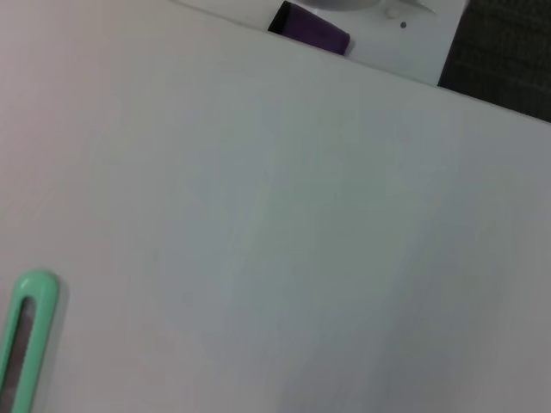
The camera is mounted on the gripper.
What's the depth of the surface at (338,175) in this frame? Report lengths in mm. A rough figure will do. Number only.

205

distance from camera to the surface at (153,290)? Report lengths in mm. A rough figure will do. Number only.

207

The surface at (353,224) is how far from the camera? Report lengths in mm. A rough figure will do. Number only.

204

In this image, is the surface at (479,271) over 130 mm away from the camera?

yes

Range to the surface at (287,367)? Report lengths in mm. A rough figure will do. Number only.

204

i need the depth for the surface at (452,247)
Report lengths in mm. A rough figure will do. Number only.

203

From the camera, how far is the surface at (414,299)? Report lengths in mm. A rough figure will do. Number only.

203

